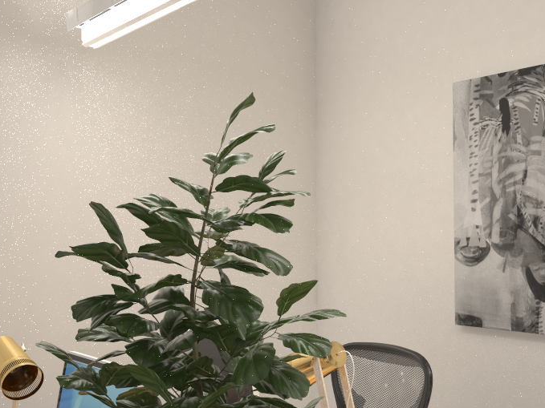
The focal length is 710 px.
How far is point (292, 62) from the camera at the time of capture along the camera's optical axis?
4236 mm

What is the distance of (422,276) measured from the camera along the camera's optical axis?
3.62 meters

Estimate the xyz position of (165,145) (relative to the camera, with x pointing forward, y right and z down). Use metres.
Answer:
(3.70, -0.54, -0.30)

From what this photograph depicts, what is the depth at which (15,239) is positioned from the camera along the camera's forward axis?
10.6 ft

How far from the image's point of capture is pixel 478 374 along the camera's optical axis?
333 centimetres

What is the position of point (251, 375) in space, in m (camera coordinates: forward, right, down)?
(1.02, -0.03, 0.25)

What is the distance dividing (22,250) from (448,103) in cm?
213

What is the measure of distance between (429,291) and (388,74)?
1.20 m

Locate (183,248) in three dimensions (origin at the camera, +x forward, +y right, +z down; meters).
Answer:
(1.16, -0.14, 0.07)

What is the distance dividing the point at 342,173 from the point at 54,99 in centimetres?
163

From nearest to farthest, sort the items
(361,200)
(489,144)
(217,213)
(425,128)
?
(217,213) < (489,144) < (425,128) < (361,200)

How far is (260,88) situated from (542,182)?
172cm

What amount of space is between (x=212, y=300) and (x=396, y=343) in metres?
2.83

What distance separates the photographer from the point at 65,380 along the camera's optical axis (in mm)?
1091

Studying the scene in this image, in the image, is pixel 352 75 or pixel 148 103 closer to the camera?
pixel 148 103

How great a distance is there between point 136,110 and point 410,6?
153 cm

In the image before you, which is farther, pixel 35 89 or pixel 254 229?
pixel 254 229

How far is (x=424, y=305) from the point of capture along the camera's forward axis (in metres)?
3.61

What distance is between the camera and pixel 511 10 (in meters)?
3.25

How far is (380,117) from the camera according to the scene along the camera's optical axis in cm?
390

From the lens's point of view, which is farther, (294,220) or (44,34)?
(294,220)

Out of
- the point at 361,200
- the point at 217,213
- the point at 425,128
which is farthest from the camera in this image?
the point at 361,200

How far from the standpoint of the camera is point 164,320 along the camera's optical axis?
1338 millimetres
